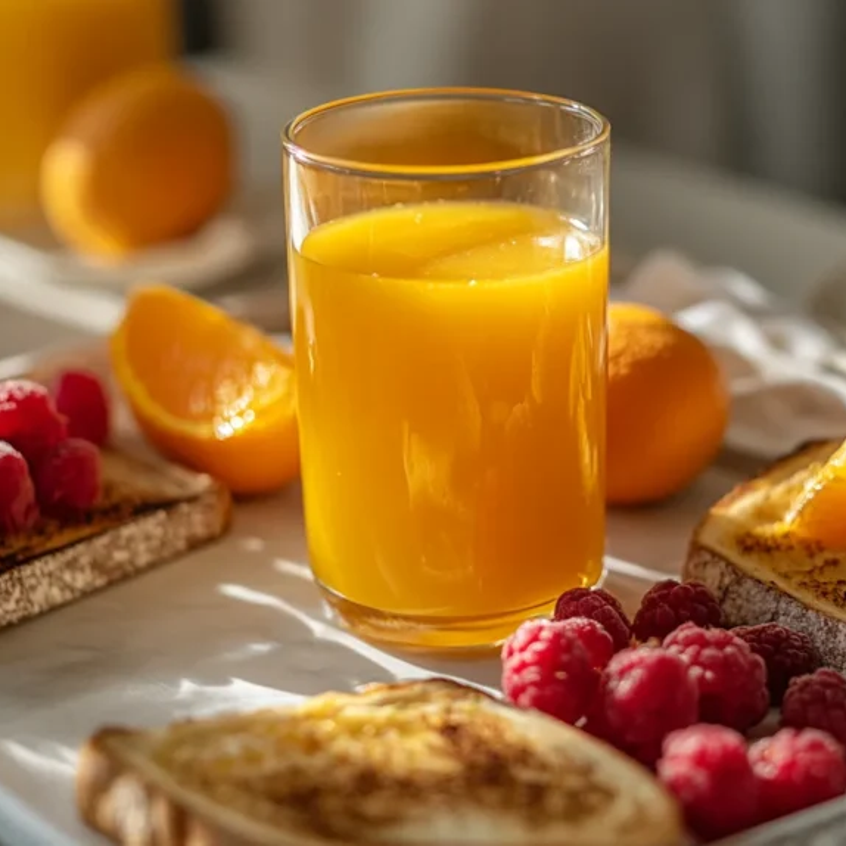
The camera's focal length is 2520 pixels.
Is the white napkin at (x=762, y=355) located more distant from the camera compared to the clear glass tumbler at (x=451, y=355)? Yes
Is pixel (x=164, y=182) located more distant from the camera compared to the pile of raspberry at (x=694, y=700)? Yes
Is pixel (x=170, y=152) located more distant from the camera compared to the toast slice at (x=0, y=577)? Yes
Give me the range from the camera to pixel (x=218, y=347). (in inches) 24.3
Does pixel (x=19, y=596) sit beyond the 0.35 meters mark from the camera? Yes
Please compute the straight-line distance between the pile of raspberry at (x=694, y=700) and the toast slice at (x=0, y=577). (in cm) 16.2
